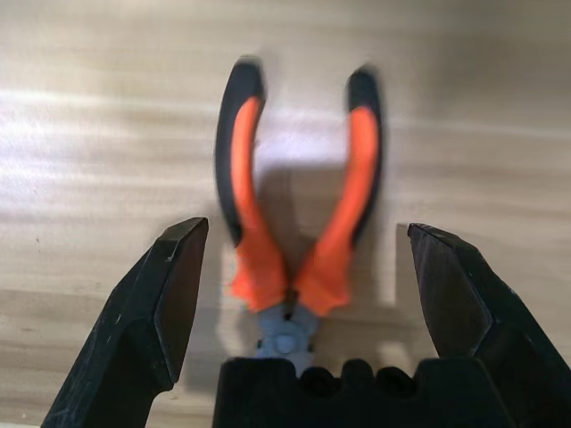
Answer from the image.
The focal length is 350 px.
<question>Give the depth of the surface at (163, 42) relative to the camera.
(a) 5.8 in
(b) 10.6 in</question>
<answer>a</answer>
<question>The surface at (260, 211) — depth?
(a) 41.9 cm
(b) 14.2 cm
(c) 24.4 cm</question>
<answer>b</answer>
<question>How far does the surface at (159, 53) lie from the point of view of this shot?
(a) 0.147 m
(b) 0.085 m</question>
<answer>a</answer>
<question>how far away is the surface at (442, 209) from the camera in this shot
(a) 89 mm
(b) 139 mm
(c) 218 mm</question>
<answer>b</answer>
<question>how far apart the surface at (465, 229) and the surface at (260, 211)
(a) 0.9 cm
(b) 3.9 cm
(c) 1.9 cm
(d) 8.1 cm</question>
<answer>d</answer>
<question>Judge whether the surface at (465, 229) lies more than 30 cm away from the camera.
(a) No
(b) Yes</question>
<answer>a</answer>
